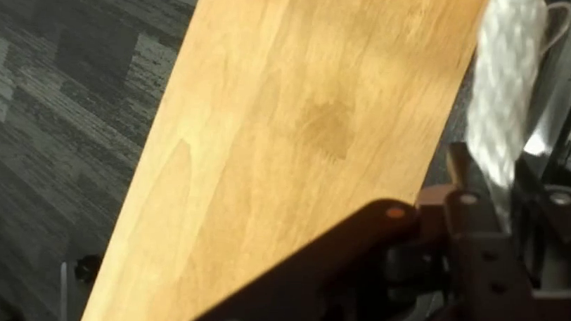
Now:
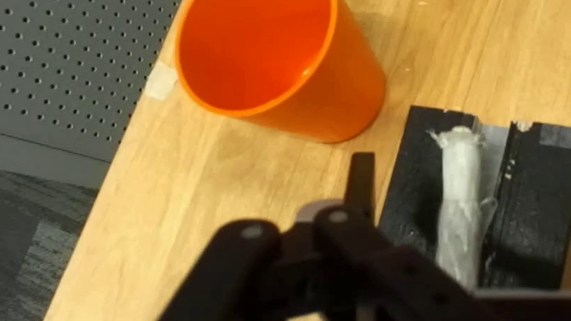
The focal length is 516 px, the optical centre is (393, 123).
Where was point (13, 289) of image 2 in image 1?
[122, 91]
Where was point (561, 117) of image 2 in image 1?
out of view
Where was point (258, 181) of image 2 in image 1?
out of view
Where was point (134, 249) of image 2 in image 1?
[236, 45]
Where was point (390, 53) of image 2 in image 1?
out of view
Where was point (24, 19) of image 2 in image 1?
out of view
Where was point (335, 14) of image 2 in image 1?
out of view
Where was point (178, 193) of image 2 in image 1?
out of view
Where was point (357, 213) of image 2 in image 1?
on the gripper
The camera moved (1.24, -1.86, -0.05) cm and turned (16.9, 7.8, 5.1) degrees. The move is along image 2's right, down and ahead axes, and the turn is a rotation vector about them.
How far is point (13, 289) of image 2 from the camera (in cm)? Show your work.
In image 1: (122, 91)
Lens distortion: small
With the camera's turn undone = (122, 91) rotated by (-16.9, -7.8, -5.1) degrees = (18, 281)
Shift in y = 281 - 289 = -8 px, too small to triangulate
Depth by eye ≈ 130.0 cm
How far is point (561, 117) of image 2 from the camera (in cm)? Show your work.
In image 1: out of view, so can't triangulate
Depth by eye ≈ 24.2 cm
